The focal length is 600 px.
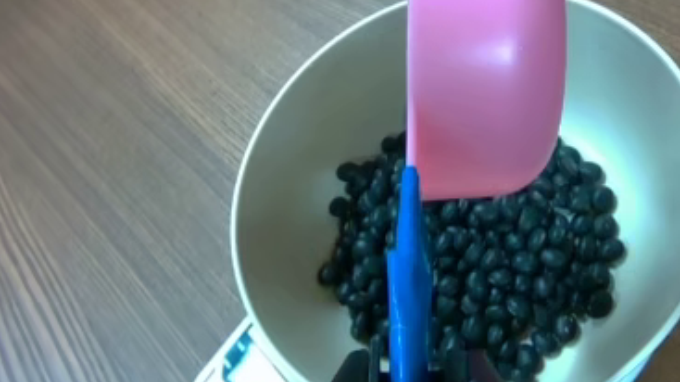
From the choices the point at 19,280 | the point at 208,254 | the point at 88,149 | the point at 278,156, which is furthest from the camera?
the point at 88,149

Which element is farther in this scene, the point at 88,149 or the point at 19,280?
the point at 88,149

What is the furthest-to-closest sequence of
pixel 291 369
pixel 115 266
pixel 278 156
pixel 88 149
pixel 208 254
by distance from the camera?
pixel 88 149
pixel 115 266
pixel 208 254
pixel 278 156
pixel 291 369

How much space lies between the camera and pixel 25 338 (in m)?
0.386

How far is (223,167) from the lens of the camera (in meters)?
0.382

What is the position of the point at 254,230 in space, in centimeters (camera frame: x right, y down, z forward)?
(-3.1, 1.5, 23.5)

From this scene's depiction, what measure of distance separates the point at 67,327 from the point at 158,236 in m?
0.072

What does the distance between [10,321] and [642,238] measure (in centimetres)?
36.6

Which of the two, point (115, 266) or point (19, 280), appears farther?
point (19, 280)

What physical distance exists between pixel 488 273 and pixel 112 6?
1.330 feet

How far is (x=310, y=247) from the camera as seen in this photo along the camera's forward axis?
25.9 cm

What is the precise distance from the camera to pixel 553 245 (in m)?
0.228

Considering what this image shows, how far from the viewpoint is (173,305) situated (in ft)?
1.158

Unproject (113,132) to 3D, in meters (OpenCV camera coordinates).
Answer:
(-0.153, -0.041, 0.435)

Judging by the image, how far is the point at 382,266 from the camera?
9.67 inches

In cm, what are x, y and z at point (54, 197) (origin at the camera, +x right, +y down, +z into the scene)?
(-18.8, 0.4, 43.0)

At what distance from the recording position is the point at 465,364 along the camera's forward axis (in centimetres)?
8.6

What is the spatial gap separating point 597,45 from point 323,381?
15.4cm

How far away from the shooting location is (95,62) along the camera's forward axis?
0.479 meters

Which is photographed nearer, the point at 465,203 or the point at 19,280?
the point at 465,203

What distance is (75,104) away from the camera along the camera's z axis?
466 mm

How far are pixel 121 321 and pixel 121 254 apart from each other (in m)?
0.042

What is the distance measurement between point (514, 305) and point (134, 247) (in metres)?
0.247
